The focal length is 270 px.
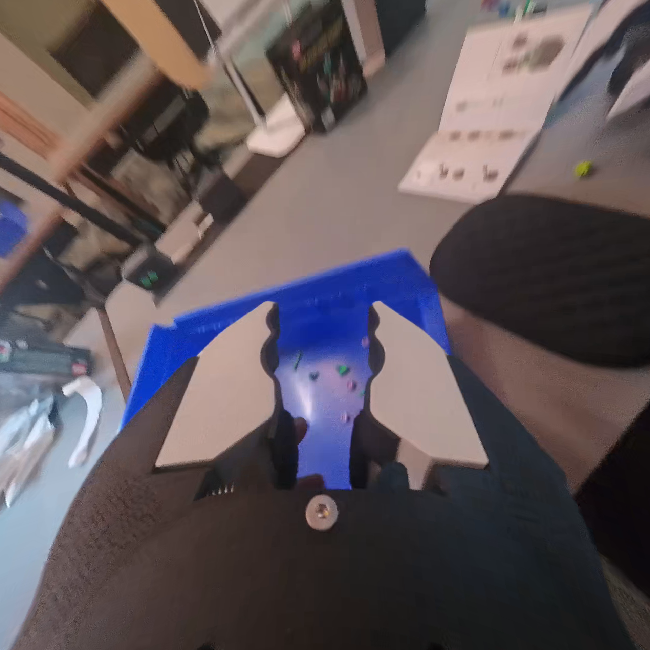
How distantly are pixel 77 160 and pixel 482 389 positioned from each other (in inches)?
73.44

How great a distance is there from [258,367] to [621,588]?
0.32 meters

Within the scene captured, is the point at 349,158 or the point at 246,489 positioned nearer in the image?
the point at 246,489

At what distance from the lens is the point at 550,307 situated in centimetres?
21.2

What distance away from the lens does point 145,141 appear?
1.70m

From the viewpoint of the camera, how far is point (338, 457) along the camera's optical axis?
255mm

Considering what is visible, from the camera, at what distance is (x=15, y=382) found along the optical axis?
432 mm

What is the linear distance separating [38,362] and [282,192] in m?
0.48

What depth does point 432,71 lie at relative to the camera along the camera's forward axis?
0.42m

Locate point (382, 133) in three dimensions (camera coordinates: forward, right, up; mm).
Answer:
(418, 89, 294)

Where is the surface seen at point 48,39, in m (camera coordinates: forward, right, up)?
(3.067, -3.112, 3.211)

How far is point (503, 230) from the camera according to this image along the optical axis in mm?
253

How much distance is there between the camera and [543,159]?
0.28 metres

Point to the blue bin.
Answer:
[225,323]

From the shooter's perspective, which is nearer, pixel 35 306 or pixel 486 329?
pixel 486 329

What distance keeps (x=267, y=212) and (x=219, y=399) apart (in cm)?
45.6

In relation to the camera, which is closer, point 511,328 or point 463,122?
point 511,328

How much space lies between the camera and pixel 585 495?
0.640 ft
